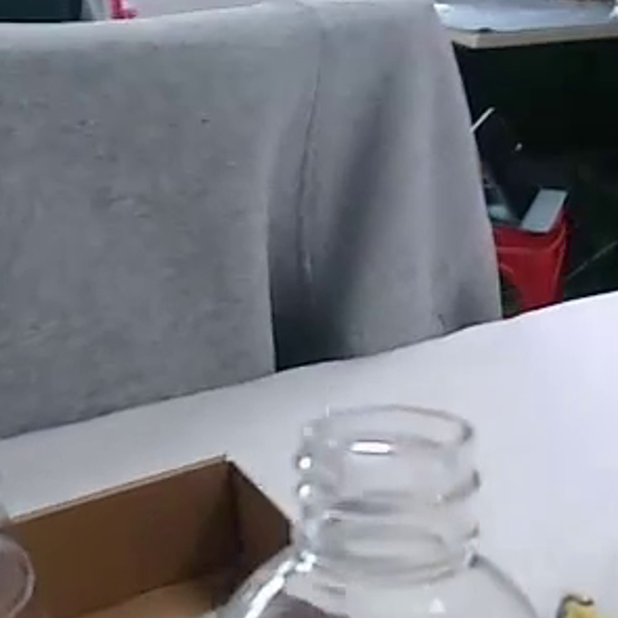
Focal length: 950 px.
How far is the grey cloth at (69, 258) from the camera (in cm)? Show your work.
Actual span ≈ 19.6 cm
Opposite edges: (54, 25), (80, 418)
Span in pixels = √((80 - 54)² + (418 - 25)²) = 394 px
Distance from the camera = focal length · actual span / span in pixels = 950 · 19.6 / 394 = 47.3 cm
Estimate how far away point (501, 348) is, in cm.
54.5
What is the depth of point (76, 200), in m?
0.465
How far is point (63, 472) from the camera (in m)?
0.464
